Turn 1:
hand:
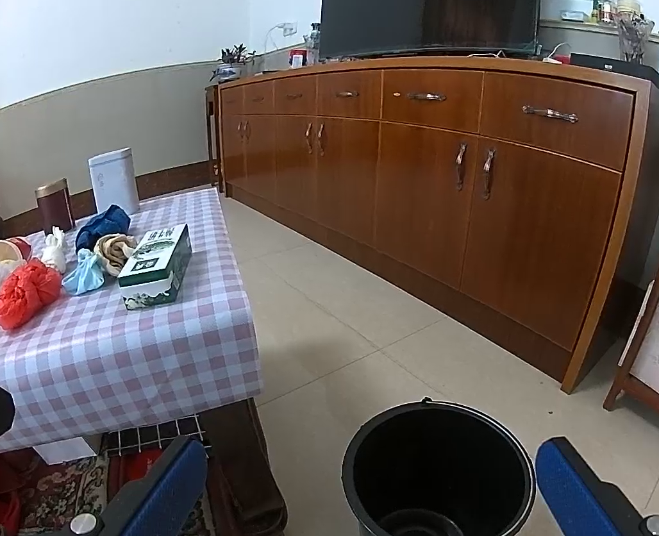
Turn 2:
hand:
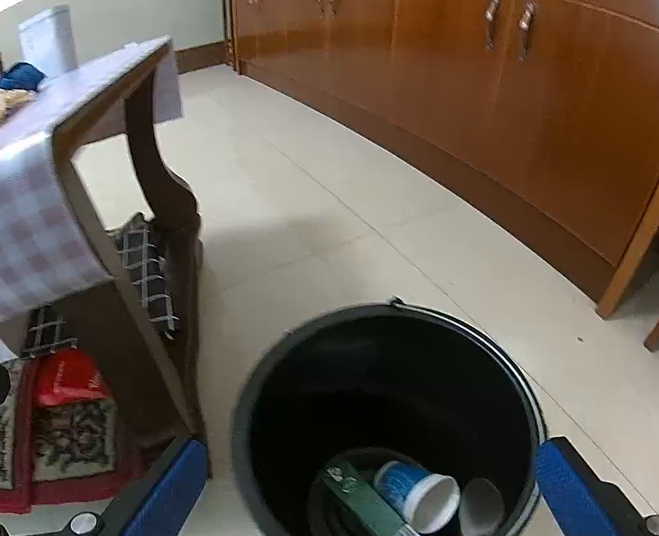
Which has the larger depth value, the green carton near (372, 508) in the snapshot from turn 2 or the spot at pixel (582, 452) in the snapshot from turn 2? the spot at pixel (582, 452) in the snapshot from turn 2
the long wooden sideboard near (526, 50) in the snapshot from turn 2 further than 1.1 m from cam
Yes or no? no
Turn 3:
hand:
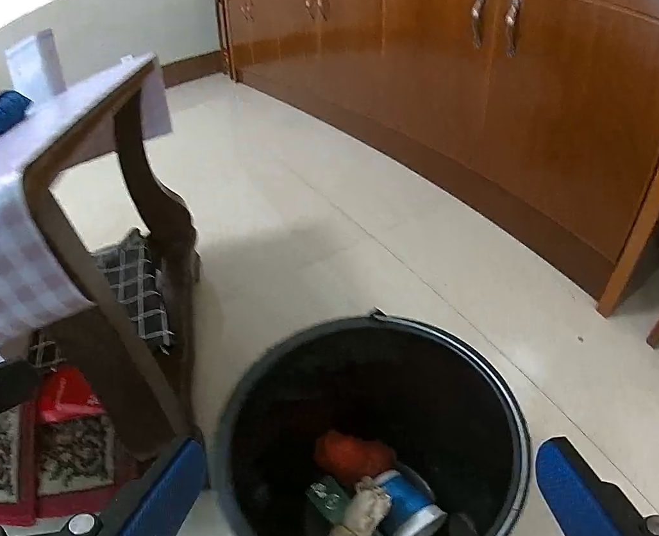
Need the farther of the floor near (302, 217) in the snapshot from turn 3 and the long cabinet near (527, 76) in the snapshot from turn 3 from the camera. the floor
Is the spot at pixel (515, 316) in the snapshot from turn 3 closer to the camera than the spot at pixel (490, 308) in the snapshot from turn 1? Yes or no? yes
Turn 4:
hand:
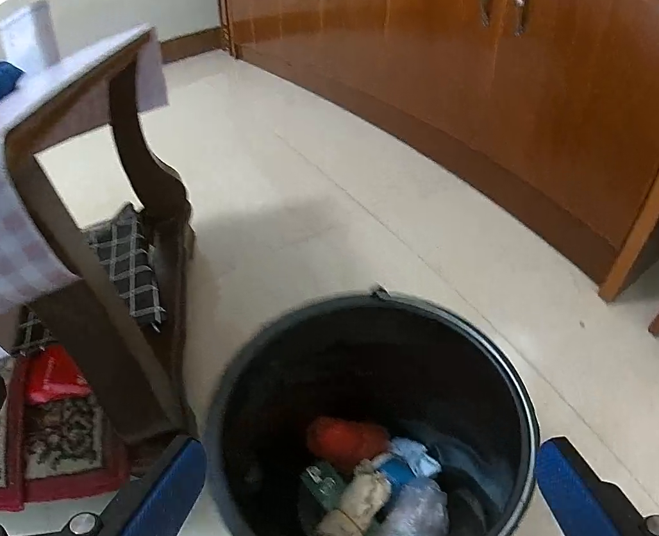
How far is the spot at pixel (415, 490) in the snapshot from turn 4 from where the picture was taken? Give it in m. approximately 0.340 m
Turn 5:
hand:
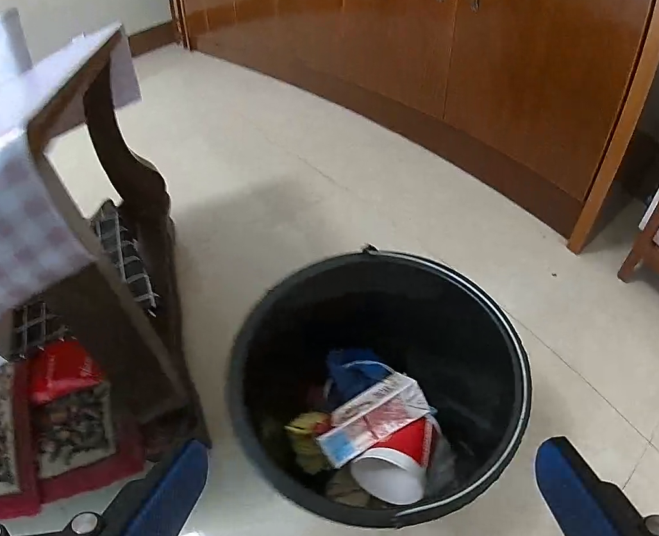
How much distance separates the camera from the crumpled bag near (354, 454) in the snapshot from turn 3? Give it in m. approximately 0.408 m
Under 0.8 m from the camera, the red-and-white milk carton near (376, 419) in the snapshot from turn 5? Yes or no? yes
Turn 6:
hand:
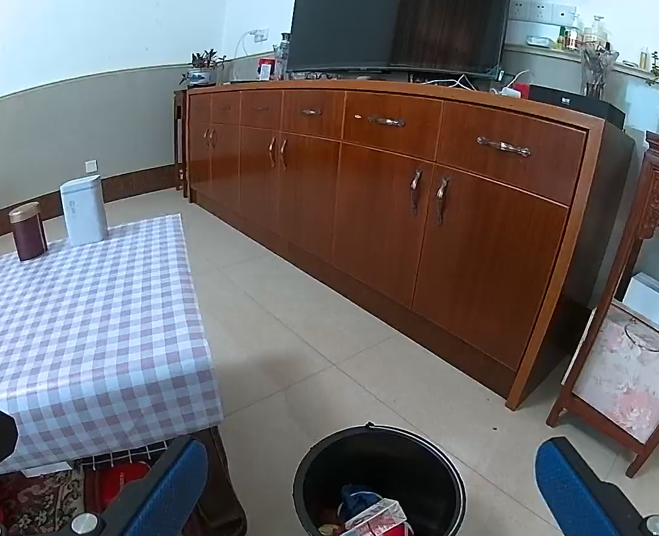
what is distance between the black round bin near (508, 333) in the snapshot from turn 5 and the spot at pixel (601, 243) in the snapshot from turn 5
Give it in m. approximately 0.612 m
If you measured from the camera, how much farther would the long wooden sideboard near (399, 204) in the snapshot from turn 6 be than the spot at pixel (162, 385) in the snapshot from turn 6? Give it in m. approximately 0.735 m
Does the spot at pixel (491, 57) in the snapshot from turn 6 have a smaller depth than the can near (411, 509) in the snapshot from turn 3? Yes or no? no
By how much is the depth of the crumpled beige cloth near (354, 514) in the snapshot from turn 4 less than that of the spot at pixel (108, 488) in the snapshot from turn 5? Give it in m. 0.120 m
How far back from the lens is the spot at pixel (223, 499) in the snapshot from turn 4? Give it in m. approximately 0.212 m
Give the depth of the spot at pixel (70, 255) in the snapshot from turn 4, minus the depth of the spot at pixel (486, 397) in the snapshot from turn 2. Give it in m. -0.093 m
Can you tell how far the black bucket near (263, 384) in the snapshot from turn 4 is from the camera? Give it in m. approximately 0.314 m
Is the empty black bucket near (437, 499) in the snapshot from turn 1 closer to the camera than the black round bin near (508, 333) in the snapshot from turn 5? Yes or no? no
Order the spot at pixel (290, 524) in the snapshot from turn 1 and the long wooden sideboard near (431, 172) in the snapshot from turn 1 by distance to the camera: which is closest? the spot at pixel (290, 524) in the snapshot from turn 1
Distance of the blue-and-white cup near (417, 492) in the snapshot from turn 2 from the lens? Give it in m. approximately 0.338 m
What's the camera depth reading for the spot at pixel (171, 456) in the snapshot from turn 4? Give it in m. approximately 0.088 m
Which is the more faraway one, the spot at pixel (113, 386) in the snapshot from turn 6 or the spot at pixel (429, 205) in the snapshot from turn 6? the spot at pixel (429, 205) in the snapshot from turn 6
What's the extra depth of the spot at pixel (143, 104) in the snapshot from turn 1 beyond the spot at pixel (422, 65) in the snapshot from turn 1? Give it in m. approximately 1.456 m
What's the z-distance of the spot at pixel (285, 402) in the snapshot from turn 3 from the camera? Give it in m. approximately 0.347 m
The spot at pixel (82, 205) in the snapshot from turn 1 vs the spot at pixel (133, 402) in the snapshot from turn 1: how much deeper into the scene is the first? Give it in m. approximately 2.116 m
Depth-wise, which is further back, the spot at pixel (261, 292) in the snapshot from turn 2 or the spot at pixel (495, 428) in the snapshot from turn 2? the spot at pixel (261, 292) in the snapshot from turn 2
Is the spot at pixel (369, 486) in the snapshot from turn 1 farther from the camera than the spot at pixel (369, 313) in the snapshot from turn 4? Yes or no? yes
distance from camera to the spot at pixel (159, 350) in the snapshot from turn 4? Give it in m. approximately 0.479 m
